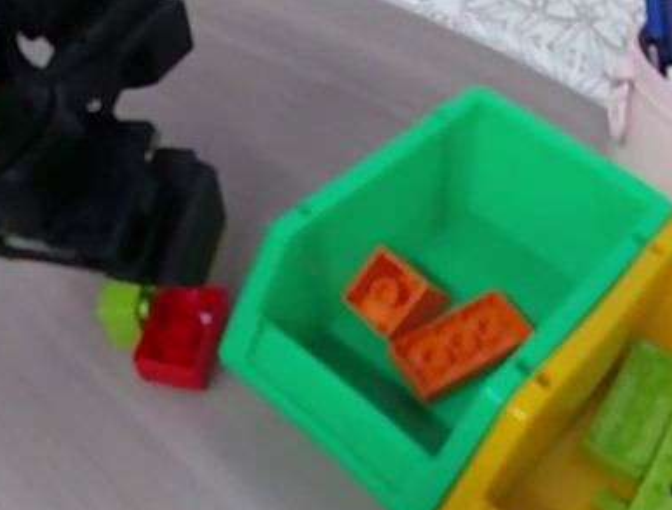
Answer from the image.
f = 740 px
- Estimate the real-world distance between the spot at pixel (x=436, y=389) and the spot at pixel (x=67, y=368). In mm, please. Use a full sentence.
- A straight line from the spot at pixel (x=436, y=389) to the spot at pixel (x=67, y=368) would be 184 mm long.
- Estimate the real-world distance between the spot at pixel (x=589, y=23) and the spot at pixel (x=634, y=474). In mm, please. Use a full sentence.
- A straight line from the spot at pixel (x=589, y=23) to the spot at pixel (x=634, y=474) would be 328 mm long.
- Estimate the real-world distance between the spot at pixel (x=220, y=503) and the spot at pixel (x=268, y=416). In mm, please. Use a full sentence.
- A straight line from the spot at pixel (x=220, y=503) to the spot at pixel (x=268, y=416) would be 48 mm long.
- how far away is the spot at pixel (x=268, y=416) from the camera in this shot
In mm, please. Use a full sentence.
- Along the camera's viewing axis, the spot at pixel (x=268, y=416) is 330 mm out.
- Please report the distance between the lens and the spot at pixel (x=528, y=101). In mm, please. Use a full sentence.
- From where the picture was taken, the spot at pixel (x=528, y=101) is about 480 mm away.
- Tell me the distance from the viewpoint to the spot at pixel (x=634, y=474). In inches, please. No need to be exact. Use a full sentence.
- The spot at pixel (x=634, y=474) has a depth from the camera of 11 in.
